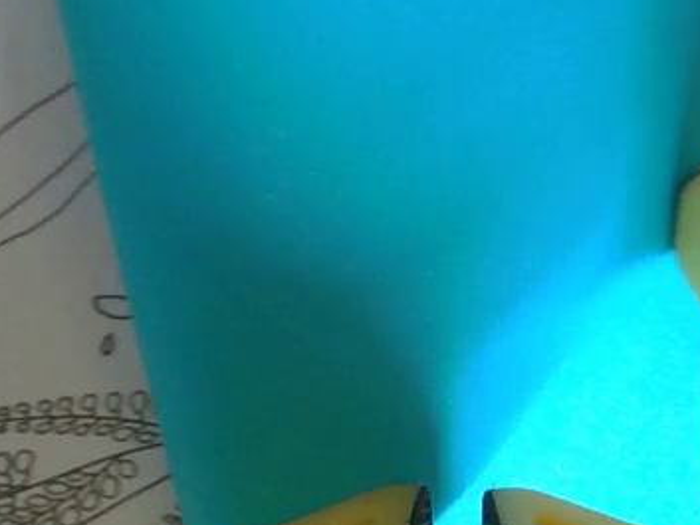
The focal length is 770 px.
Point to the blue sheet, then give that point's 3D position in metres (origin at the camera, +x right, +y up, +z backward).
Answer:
[397, 60], at (0.005, 0.021, -0.080)

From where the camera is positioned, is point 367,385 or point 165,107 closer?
point 165,107

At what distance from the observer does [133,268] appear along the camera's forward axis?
0.08 meters

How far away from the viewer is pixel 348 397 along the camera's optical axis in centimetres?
9.1

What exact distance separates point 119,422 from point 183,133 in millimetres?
31

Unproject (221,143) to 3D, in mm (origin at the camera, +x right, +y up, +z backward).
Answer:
(-12, 11, -74)

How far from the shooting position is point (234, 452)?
0.09 metres

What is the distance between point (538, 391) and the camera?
0.11 m

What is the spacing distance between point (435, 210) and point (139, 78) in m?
0.04

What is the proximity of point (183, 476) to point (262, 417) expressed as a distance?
10 millimetres

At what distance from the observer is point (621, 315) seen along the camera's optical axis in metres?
0.11

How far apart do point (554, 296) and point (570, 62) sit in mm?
31

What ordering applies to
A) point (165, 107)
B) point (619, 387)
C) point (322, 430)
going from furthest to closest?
point (619, 387), point (322, 430), point (165, 107)

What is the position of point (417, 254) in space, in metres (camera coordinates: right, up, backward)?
(0.008, 0.001, -0.089)

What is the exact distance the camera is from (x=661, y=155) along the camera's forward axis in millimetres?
104

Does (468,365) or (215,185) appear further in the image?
(468,365)

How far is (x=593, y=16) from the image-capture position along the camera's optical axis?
0.297ft

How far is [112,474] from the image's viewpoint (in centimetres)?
8.4
